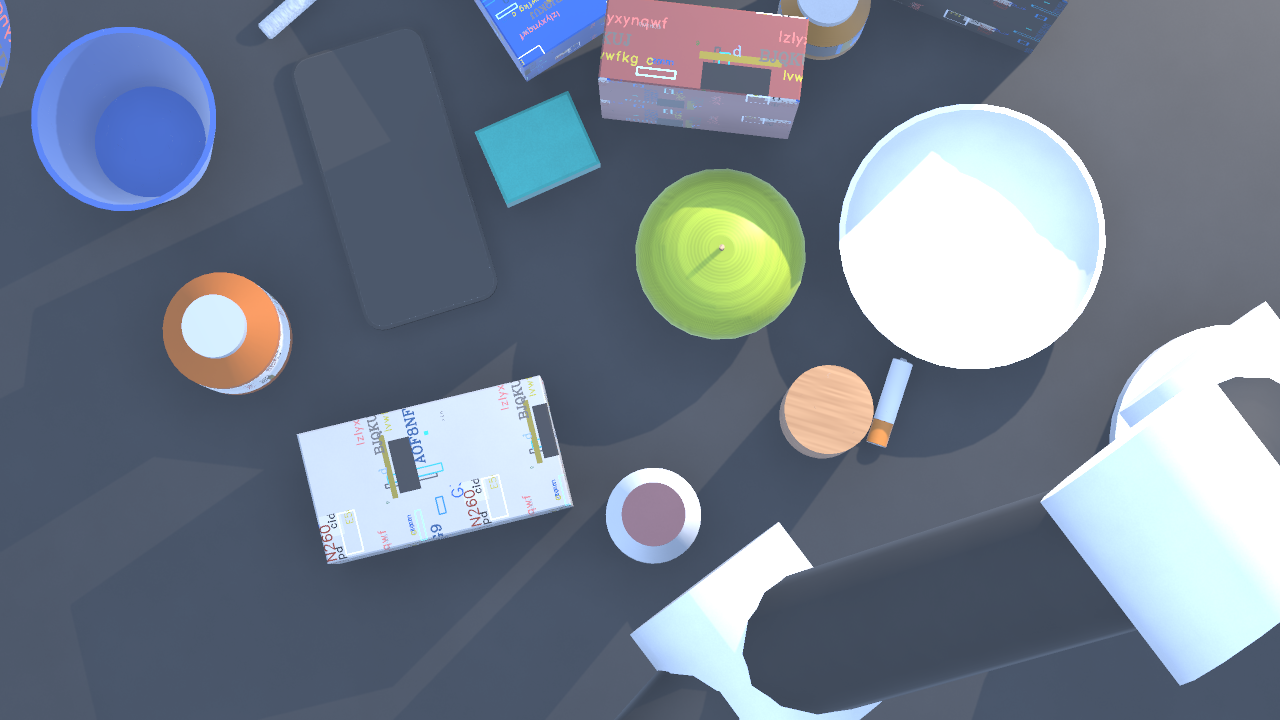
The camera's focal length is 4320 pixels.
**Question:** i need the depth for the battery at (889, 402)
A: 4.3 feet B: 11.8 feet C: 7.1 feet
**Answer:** C

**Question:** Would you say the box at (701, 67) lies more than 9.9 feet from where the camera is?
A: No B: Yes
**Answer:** A

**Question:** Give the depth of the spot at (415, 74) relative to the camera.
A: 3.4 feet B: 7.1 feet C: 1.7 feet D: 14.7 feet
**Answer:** B

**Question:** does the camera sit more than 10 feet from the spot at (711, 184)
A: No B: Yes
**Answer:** A

